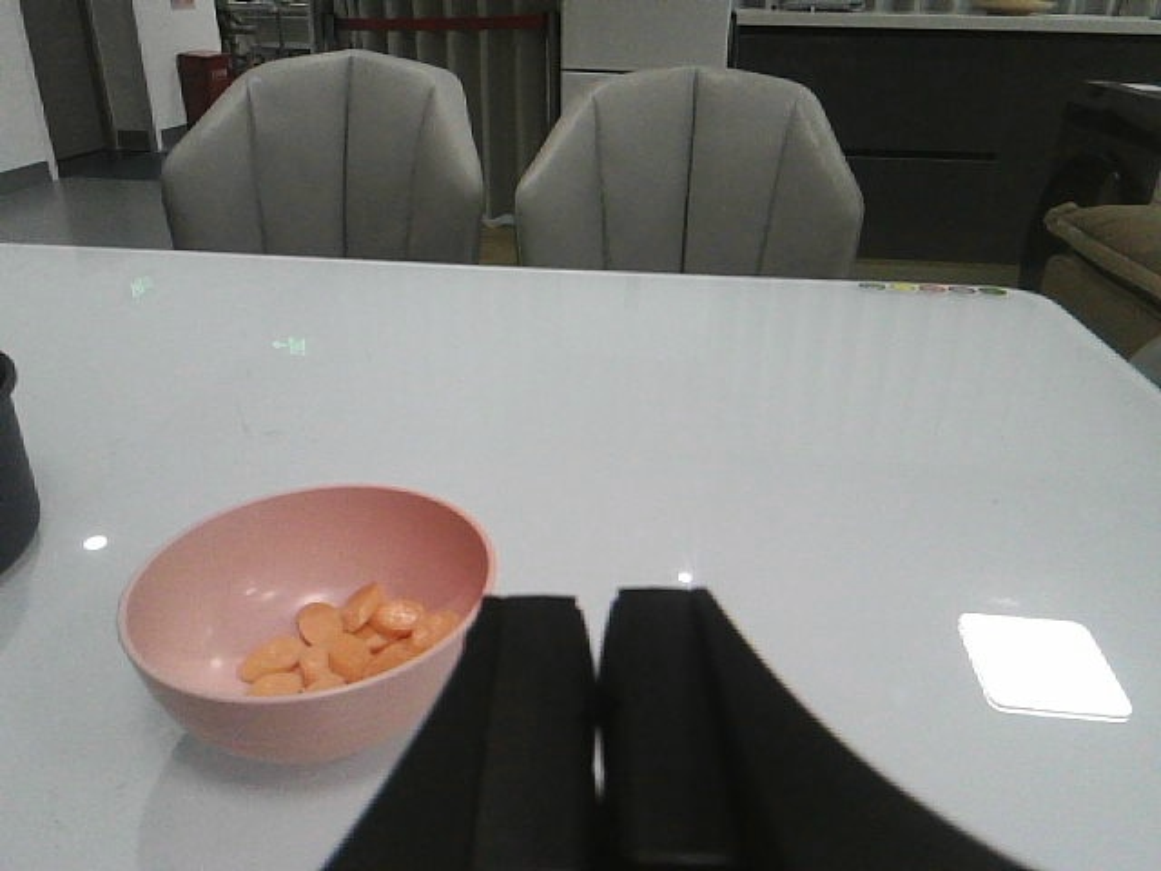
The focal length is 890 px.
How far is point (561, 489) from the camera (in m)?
0.511
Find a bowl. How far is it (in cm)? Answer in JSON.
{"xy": [227, 585], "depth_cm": 37.2}
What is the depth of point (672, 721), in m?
0.093
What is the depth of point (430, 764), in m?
0.086
